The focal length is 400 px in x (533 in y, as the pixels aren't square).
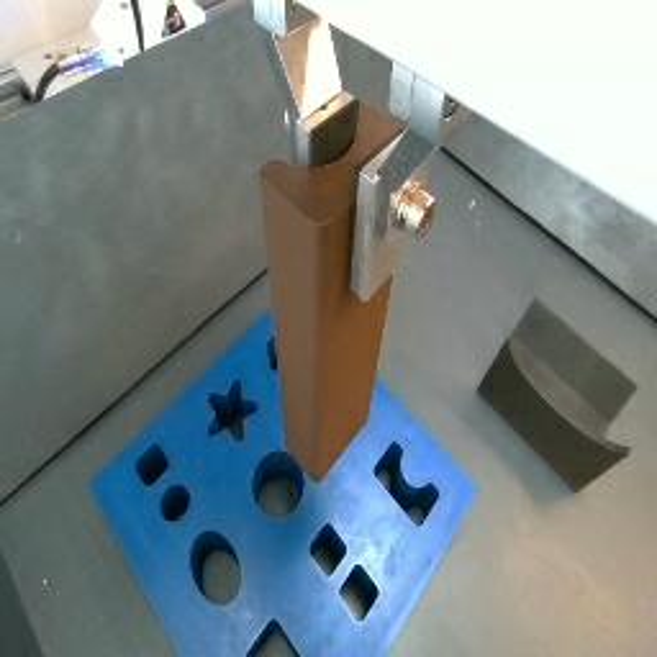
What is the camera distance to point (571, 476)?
1.272 feet

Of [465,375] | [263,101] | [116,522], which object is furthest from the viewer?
[465,375]

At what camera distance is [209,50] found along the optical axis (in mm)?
357

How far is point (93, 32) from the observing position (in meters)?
0.610

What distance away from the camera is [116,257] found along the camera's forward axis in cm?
35.4

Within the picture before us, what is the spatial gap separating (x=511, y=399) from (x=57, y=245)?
42.0 centimetres

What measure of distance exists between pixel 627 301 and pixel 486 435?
0.861 ft

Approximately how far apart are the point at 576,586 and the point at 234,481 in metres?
0.309

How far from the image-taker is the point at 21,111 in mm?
265

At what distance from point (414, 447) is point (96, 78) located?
0.334 metres

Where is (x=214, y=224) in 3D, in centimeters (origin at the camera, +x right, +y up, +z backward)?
(-11.2, 8.4, -42.1)

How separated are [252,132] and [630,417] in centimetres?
46.8

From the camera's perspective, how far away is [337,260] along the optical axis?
5.28 inches

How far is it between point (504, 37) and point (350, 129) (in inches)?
3.12

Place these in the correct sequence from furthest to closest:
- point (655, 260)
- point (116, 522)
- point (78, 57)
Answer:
point (78, 57) → point (655, 260) → point (116, 522)

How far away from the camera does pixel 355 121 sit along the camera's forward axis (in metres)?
0.140

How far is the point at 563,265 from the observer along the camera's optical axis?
1.736 ft

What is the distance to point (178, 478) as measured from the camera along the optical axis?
0.326 m

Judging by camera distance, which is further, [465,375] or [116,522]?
[465,375]

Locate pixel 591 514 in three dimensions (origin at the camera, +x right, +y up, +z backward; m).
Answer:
(0.261, -0.133, -0.384)

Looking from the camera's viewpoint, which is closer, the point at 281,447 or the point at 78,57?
the point at 281,447

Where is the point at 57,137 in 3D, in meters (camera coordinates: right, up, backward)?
(-0.190, 0.105, -0.287)

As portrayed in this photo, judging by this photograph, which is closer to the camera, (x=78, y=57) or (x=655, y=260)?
(x=655, y=260)
